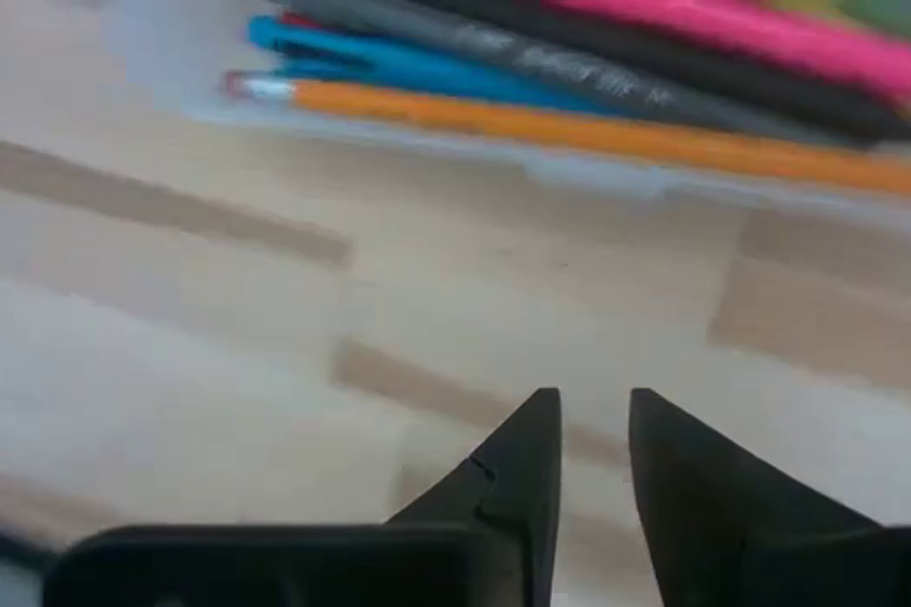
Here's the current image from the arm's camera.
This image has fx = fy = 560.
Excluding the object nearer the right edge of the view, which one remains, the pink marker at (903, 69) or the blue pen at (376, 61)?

The blue pen.

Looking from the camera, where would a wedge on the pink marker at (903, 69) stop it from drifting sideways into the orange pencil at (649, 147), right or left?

Left.

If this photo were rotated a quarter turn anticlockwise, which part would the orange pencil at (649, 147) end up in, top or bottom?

Top.

